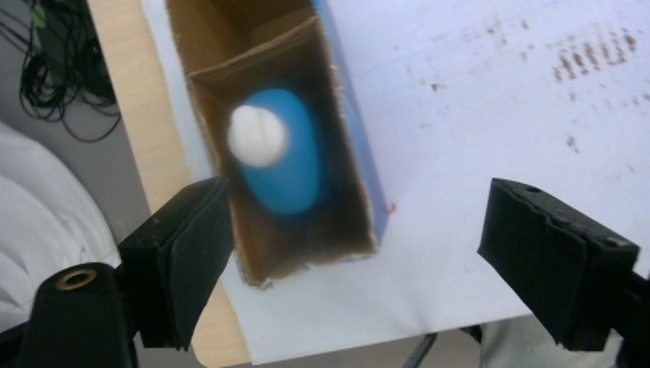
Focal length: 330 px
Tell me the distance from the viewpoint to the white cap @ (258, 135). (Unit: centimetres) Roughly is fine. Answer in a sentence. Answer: The depth of the white cap @ (258, 135) is 18cm.
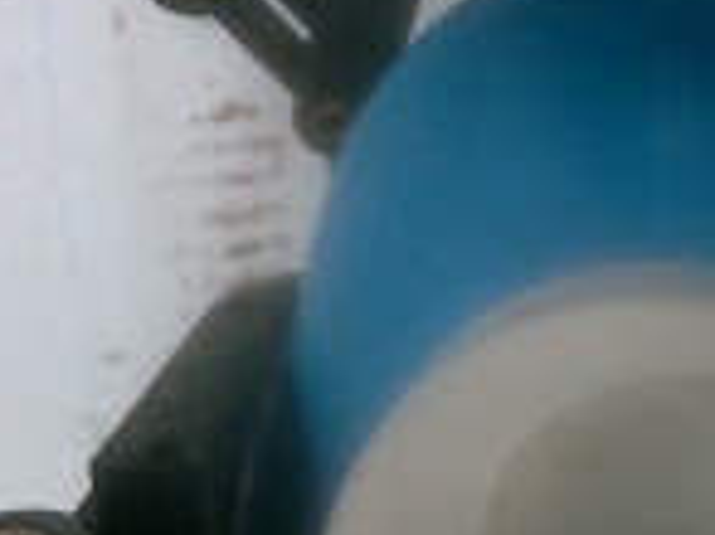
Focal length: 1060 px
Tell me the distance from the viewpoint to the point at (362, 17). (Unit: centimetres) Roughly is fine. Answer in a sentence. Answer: The depth of the point at (362, 17) is 12cm.
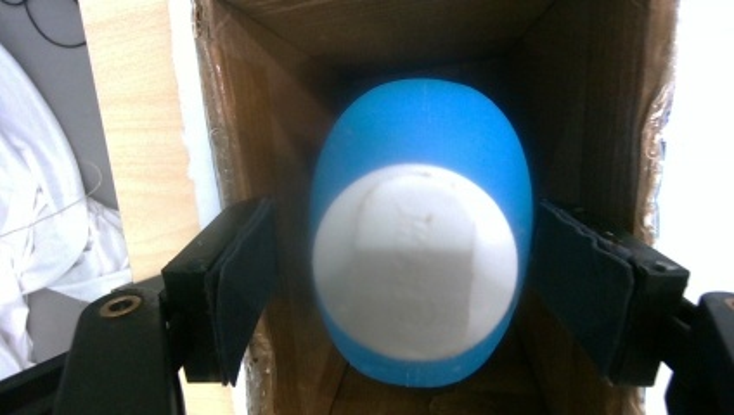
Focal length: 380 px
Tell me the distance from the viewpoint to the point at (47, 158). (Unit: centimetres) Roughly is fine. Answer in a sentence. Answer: The depth of the point at (47, 158) is 99cm.
